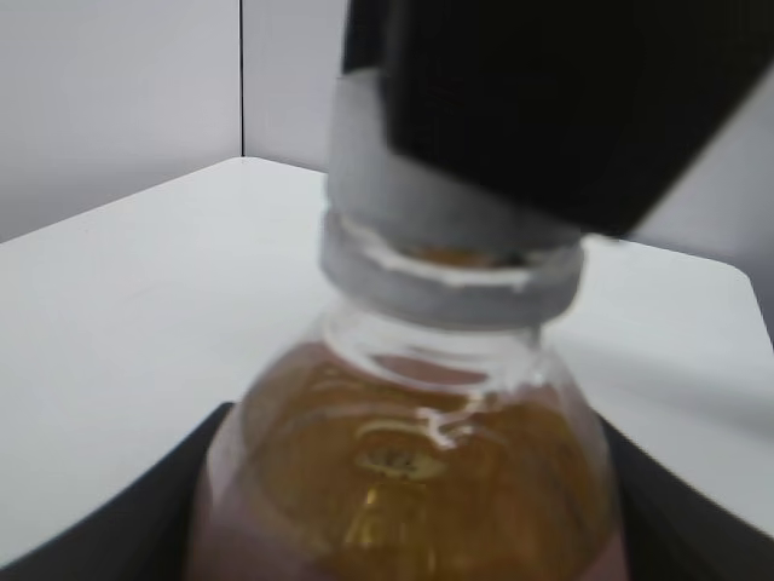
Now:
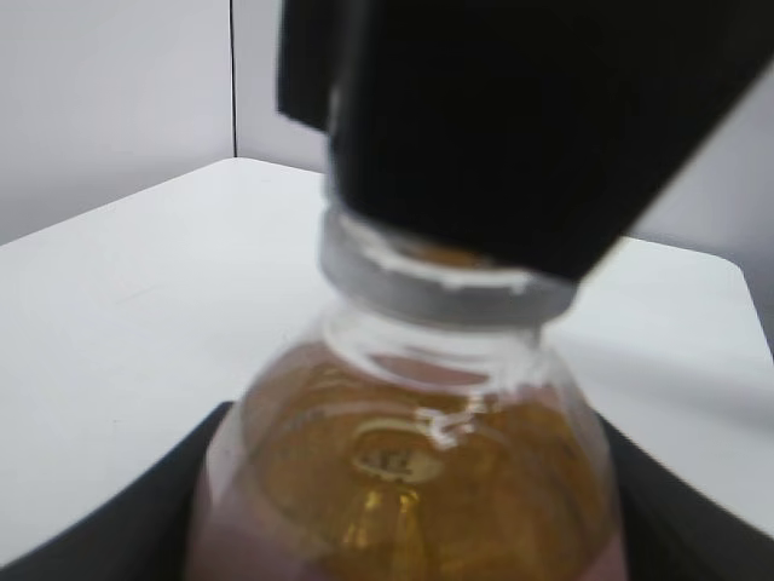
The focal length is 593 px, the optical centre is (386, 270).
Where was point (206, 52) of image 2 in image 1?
[214, 52]
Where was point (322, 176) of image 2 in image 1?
[325, 176]
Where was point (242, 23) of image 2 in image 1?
[250, 23]
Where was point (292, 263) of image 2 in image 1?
[295, 263]
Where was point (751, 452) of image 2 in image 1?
[752, 459]
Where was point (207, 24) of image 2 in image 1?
[215, 24]
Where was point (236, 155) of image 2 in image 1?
[243, 154]
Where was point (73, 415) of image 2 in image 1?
[74, 410]
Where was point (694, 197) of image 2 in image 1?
[700, 204]
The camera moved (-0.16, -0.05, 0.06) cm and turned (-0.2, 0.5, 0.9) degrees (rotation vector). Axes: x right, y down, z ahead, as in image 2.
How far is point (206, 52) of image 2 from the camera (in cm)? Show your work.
In image 1: (214, 52)
Lens distortion: small
Corrected for the turn = (214, 52) rotated by (0.2, -0.5, -0.9) degrees = (205, 52)
Shift in x = 205 − 206 = -1 px, too small to triangulate
Depth ≈ 67.3 cm
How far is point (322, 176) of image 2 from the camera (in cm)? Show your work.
In image 1: (325, 176)
Lens distortion: small
Corrected for the turn = (325, 176) rotated by (0.2, -0.5, -0.9) degrees = (318, 175)
Shift in x = 318 − 322 = -4 px, too small to triangulate
Depth ≈ 69.6 cm
